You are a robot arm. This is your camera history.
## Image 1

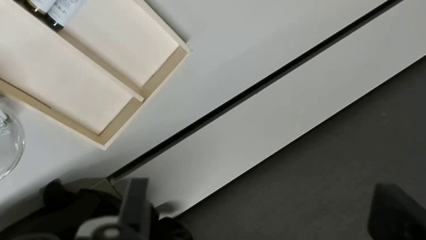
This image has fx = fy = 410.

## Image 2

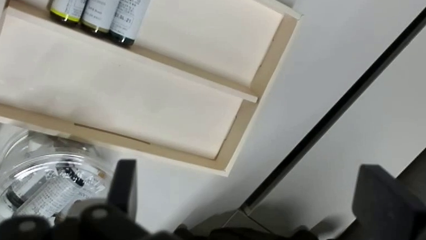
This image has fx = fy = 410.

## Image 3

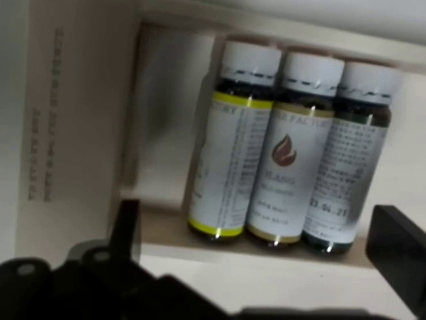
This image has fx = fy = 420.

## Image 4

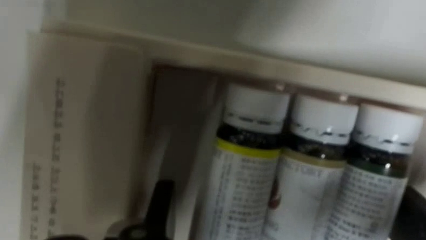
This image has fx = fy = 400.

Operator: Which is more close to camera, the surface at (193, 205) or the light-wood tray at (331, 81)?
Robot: The light-wood tray at (331, 81)
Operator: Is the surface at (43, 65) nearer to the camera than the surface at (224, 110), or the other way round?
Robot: The surface at (43, 65)
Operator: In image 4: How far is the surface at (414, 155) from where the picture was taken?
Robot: About 15.9 centimeters
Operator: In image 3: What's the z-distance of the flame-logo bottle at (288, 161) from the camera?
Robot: About 16.9 centimeters
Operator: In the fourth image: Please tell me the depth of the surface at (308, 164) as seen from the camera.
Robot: About 13.7 centimeters
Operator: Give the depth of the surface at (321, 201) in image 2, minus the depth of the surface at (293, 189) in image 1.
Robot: -18.4 centimeters
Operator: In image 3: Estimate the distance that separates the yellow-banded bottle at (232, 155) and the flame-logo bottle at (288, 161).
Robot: About 2.2 centimeters
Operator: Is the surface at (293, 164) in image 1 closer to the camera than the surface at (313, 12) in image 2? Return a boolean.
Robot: False
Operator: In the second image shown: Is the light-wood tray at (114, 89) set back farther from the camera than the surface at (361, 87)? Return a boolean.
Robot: False
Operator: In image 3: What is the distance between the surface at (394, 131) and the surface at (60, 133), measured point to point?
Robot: About 14.3 centimeters
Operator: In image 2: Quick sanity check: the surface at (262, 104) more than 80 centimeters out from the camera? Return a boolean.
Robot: False
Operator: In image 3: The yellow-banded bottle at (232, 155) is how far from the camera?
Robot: About 16.6 centimeters
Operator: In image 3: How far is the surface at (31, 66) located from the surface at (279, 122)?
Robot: About 9.3 centimeters
